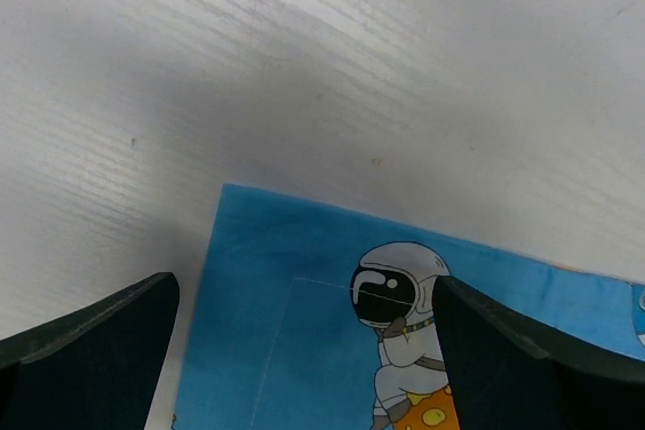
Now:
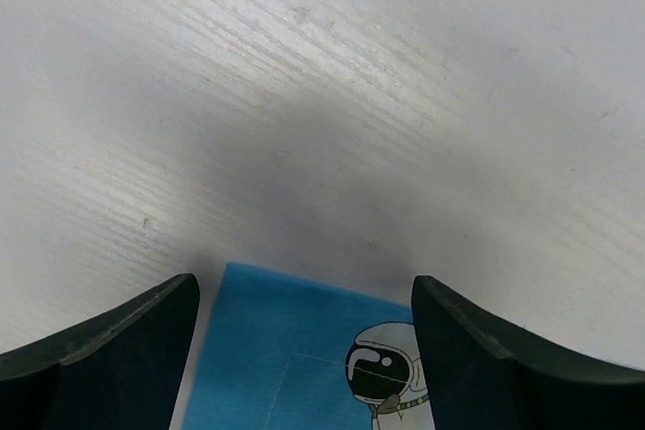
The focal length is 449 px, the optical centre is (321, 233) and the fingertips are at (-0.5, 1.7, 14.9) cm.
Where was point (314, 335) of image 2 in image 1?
[318, 258]
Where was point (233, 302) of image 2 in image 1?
[231, 225]
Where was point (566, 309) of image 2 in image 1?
[574, 224]
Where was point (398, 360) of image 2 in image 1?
[404, 282]
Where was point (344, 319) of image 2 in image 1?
[349, 240]
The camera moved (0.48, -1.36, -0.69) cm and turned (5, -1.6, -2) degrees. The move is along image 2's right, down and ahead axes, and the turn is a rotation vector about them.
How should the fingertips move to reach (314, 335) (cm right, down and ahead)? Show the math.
Same point in image 1: (318, 258)
Lens distortion: small
Without the rotation = (318, 258) rotated by (-5, 1.6, 2) degrees = (329, 298)
Shift in y = 298 - 335 = -37 px
Pixels from centre = 298 - 233 = 65 px
Depth = (focal length * move down - pixels from centre * move ahead) / shift = (449 * (-1.36) - 65 * (-0.69)) / (-37) = (-610.64 - (-44.85)) / (-37) = -565.79 / (-37) = 15.3 cm
Right of the camera = (x - centre x) * depth / focal length = (314 - 321) * 15.3 / 449 = -0.2 cm
Down from the camera = (y - centre y) * depth / focal length = (335 - 233) * 15.3 / 449 = 3.5 cm
Offset = (right, down, depth) - fingertips = (-0.2, 3.5, 15.3) - (-0.5, 1.7, 14.9) = (0.3, 1.8, 0.4) cm
Between the fingers? maybe
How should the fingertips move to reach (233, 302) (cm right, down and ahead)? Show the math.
Same point in image 1: (231, 225)
Lens distortion: small
Without the rotation = (231, 225) rotated by (-5, 1.6, 2) degrees = (243, 261)
Shift in y = 261 - 302 = -41 px
Pixels from centre = 261 - 233 = 28 px
Depth = (focal length * move down - pixels from centre * move ahead) / shift = (449 * (-1.36) - 28 * (-0.69)) / (-41) = (-610.64 - (-19.32)) / (-41) = -591.32 / (-41) = 14.4 cm
Right of the camera = (x - centre x) * depth / focal length = (233 - 321) * 14.4 / 449 = -2.8 cm
Down from the camera = (y - centre y) * depth / focal length = (302 - 233) * 14.4 / 449 = 2.2 cm
Offset = (right, down, depth) - fingertips = (-2.8, 2.2, 14.4) - (-0.5, 1.7, 14.9) = (-2.3, 0.5, -0.5) cm
Between the fingers? maybe
